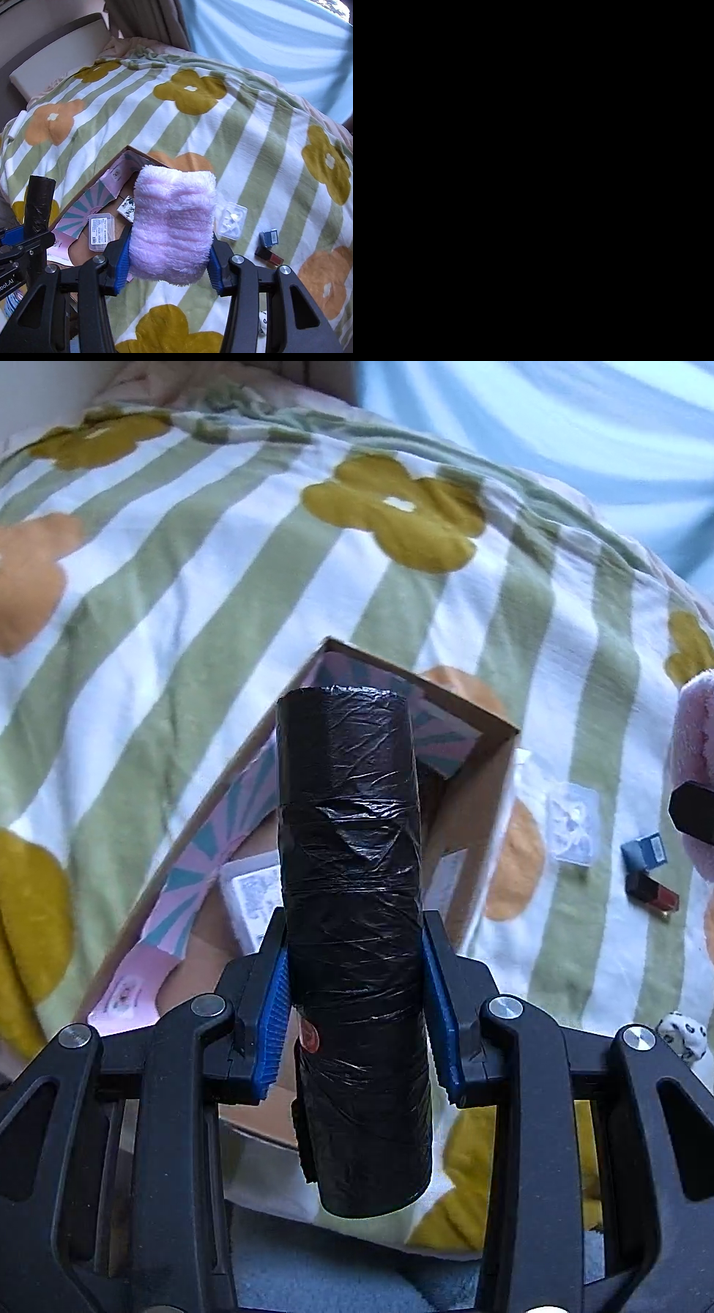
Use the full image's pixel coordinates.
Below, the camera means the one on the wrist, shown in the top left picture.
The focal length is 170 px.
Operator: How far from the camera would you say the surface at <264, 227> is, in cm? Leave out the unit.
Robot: 36.0
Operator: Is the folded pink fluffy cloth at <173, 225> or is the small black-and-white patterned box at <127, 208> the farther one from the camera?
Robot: small black-and-white patterned box
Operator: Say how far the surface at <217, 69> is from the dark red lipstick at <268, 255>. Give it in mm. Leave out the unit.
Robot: 682
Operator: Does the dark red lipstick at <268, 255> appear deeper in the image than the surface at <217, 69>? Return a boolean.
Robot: false
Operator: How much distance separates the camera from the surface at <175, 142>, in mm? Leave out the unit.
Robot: 469
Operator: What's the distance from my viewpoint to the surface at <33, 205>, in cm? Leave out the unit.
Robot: 12.6
